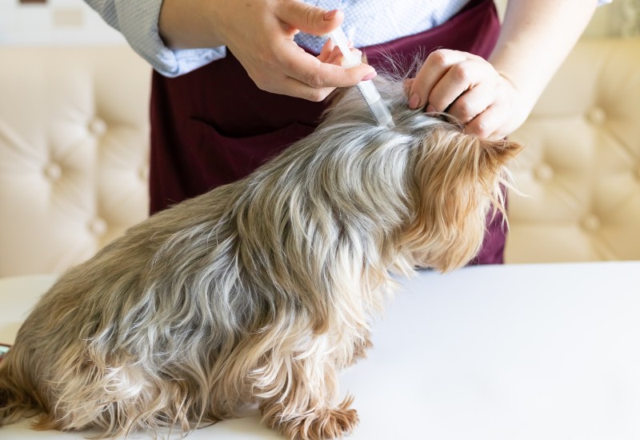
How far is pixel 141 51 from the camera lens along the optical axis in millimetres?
967

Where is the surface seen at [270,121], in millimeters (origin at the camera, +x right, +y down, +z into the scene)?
(-77, -156, 1032)

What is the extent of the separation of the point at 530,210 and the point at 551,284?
97 cm

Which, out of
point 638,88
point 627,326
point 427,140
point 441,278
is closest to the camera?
point 427,140

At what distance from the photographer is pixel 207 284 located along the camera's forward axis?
0.70 metres

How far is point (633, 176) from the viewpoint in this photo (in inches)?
74.7

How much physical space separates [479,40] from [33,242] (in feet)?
4.79

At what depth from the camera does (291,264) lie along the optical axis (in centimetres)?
70

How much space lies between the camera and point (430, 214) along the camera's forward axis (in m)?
0.71

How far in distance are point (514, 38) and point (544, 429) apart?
0.53m

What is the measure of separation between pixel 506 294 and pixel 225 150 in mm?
503

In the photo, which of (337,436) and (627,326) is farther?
(627,326)

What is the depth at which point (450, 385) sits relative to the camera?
800 mm

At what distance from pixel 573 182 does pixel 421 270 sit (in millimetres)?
1015

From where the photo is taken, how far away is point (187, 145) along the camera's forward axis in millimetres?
1126

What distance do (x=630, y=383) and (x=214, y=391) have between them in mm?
495

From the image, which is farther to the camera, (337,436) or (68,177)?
(68,177)

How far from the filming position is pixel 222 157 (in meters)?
1.07

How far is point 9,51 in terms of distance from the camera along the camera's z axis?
1.85 m

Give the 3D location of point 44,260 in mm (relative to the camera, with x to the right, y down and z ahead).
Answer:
(-824, 121, 1959)

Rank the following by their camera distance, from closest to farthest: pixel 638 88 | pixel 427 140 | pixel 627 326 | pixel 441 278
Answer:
pixel 427 140 → pixel 627 326 → pixel 441 278 → pixel 638 88

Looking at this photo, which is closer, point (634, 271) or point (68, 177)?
point (634, 271)

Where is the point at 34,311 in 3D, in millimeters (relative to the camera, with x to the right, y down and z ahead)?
(-339, 109, 777)
